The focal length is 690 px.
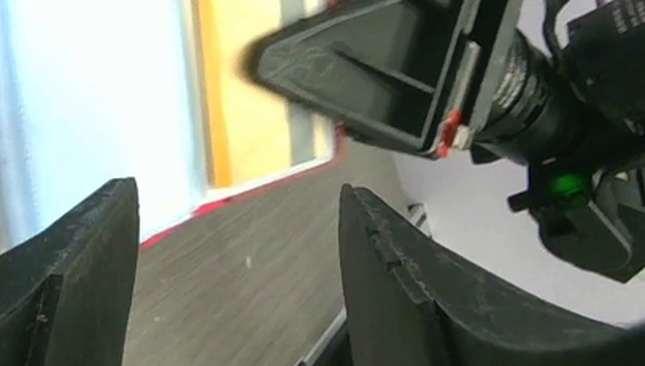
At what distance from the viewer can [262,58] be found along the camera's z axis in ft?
0.76

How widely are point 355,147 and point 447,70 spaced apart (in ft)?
1.49

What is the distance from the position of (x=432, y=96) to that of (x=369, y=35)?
0.04m

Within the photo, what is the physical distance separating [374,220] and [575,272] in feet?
2.54

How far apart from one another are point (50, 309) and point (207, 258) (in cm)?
39.1

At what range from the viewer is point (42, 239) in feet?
0.34

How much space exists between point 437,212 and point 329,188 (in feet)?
0.85

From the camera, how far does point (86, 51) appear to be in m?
0.19

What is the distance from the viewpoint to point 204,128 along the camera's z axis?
0.752 feet

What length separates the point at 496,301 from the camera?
0.278ft

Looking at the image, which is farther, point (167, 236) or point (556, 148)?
point (167, 236)

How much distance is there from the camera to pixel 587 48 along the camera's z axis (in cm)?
32.4

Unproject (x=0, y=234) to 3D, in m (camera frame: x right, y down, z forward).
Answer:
(-0.086, 0.014, 0.177)

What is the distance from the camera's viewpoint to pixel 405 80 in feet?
0.89

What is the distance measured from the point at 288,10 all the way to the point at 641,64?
167mm

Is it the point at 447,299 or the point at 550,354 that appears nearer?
the point at 550,354

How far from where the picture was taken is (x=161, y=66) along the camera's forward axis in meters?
0.21

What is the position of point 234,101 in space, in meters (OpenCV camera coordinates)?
(-0.031, -0.028, 0.233)

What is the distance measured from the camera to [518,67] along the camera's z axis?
1.015ft

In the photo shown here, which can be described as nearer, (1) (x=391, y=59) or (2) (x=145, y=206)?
(2) (x=145, y=206)

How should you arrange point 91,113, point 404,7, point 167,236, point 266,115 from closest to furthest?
1. point 91,113
2. point 266,115
3. point 404,7
4. point 167,236

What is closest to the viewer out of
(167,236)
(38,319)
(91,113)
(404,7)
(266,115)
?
(38,319)

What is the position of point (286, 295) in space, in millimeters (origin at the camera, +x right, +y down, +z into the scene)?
(-30, 87, 557)
